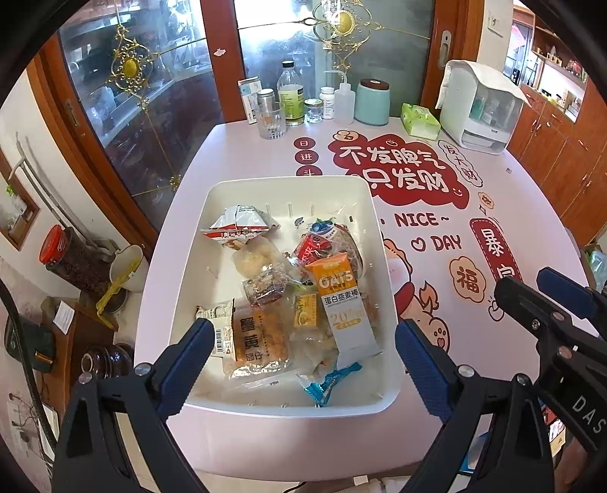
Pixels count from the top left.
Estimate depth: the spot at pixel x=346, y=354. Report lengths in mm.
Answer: Roughly 229 mm from the viewpoint.
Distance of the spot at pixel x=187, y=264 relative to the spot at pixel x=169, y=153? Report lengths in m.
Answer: About 0.771 m, straight-line.
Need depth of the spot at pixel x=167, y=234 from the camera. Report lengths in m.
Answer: The spot at pixel x=167, y=234 sits about 0.401 m away.
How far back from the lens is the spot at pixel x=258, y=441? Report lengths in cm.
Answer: Close to 22.1 cm.
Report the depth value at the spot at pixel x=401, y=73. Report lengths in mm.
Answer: Roughly 538 mm from the viewpoint.
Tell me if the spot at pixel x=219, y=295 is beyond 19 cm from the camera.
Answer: yes
